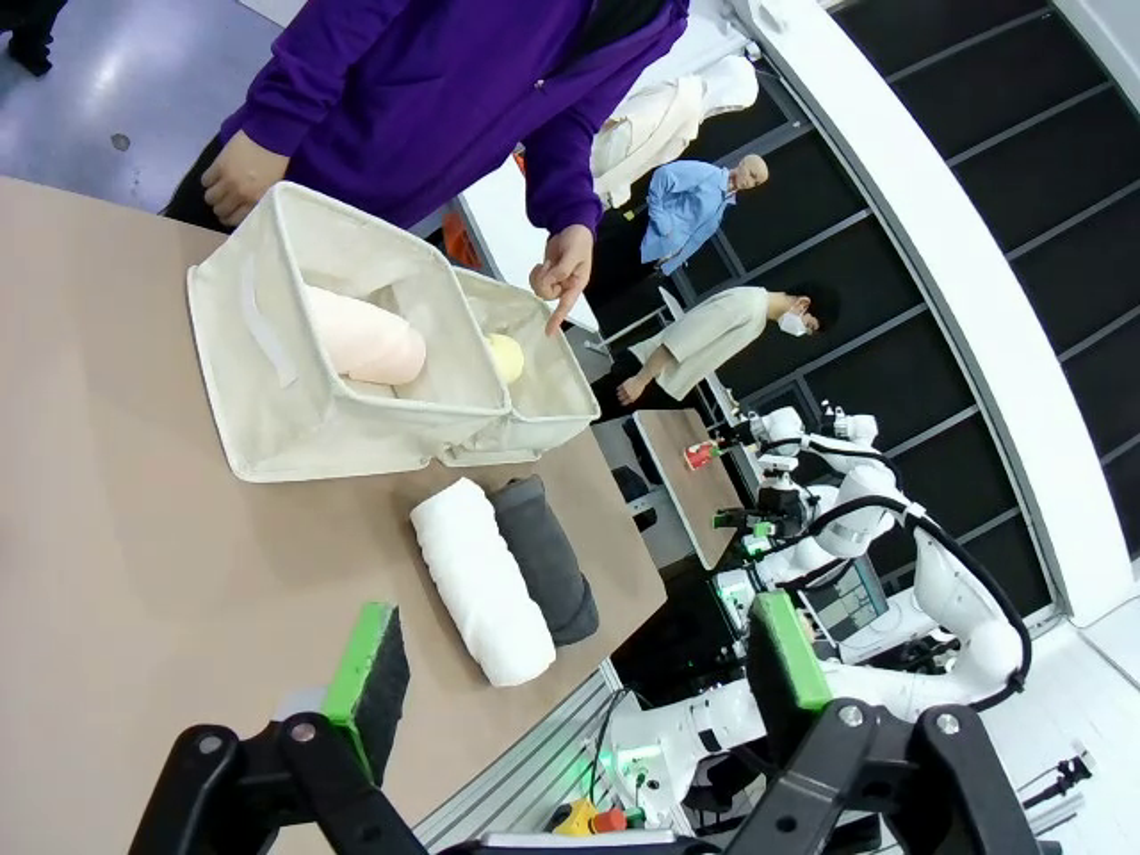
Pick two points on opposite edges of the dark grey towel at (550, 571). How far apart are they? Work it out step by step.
True size ≈ 20.3 cm
Opposite edges: (509, 482), (581, 637)
Size in pixels = √((581 − 509)² + (637 − 482)²) = 171 px
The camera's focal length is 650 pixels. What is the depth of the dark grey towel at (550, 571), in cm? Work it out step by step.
Depth = focal length × true size / size in pixels = 650 × 20.3 / 171 = 77.2 cm
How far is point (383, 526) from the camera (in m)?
0.62
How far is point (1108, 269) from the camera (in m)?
3.15
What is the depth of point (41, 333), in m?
0.35
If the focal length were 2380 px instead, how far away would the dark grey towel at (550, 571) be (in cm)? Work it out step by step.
Depth = focal length × true size / size in pixels = 2380 × 20.3 / 171 = 282.5 cm
